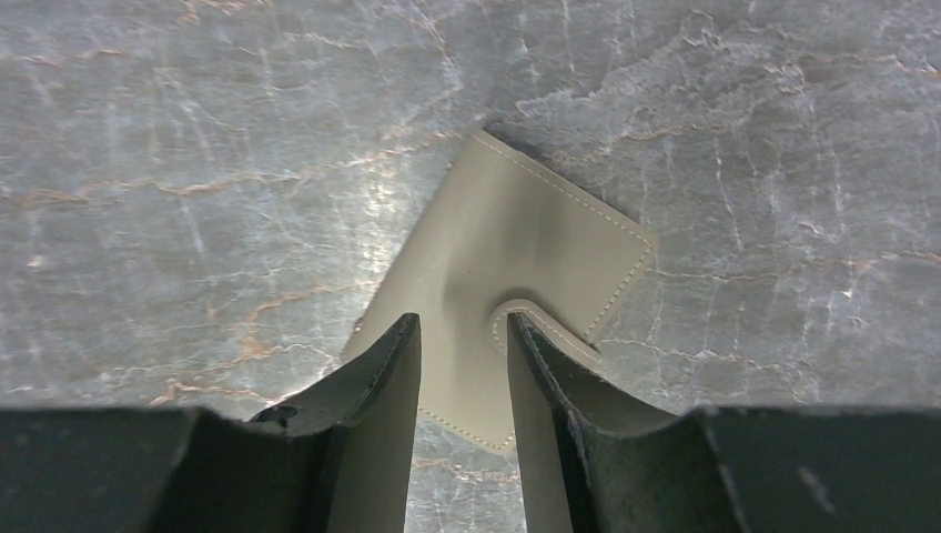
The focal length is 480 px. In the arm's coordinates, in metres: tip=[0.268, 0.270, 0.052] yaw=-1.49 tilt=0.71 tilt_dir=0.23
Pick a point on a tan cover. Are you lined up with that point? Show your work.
Tan cover: pixel (517, 247)
Spot straight below the gripper: (477, 294)
Gap right in the picture: about 0.016 m
Gap up in the picture: about 0.019 m
Picture right, in the arm's axes = (cos(yaw), sin(yaw)) = (cos(-1.49), sin(-1.49)) = (0.081, -0.997)
Picture up, in the arm's axes = (-sin(yaw), cos(yaw)) = (0.997, 0.081)
Move = gap right * picture right + gap up * picture up = 0.016 * (0.081, -0.997) + 0.019 * (0.997, 0.081) = (0.020, -0.014) m
Target = tip + move = (0.268, 0.270) + (0.020, -0.014) = (0.288, 0.256) m
Length of the move = sqrt(0.020^2 + (-0.014)^2) = 0.024 m
Lined up (within 0.02 m)? 0.024 >= 0.02, so no
